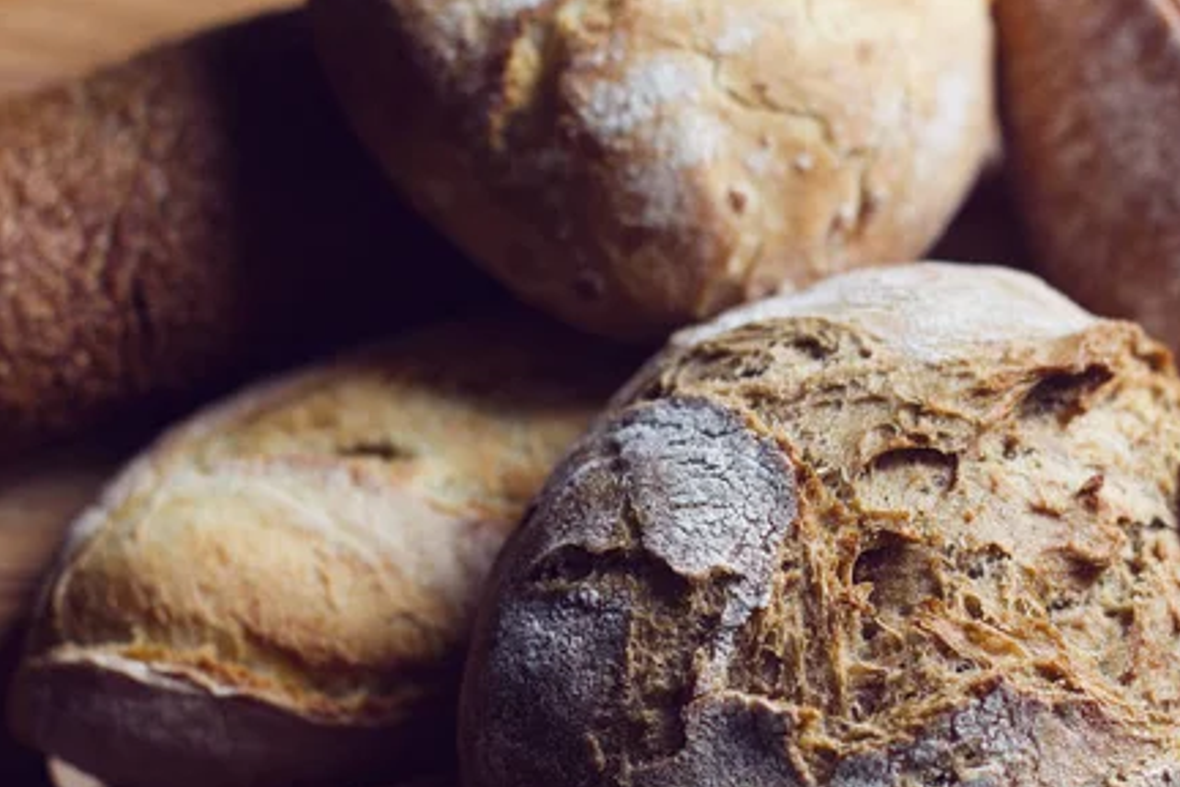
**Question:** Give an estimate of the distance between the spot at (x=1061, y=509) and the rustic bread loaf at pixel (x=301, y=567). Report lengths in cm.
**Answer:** 13.4

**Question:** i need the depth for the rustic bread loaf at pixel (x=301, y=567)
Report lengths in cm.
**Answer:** 43.3

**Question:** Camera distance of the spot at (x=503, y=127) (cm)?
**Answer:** 43.5

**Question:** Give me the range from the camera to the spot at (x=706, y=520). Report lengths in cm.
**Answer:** 38.0

